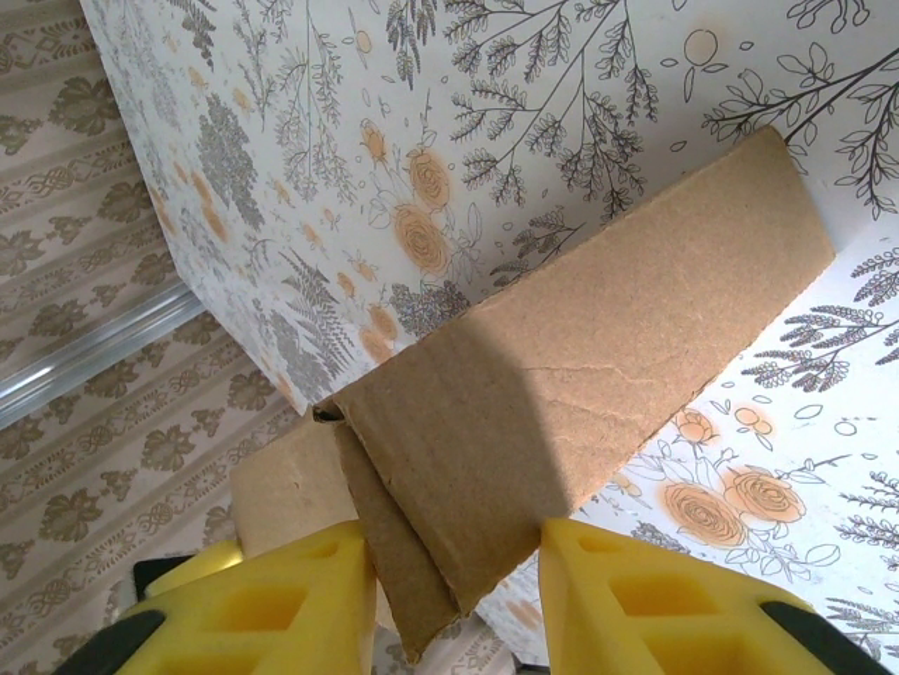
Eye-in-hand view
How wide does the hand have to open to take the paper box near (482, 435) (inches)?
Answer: Roughly 1.6 in.
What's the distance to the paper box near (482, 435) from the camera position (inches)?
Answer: Roughly 3.7 in.
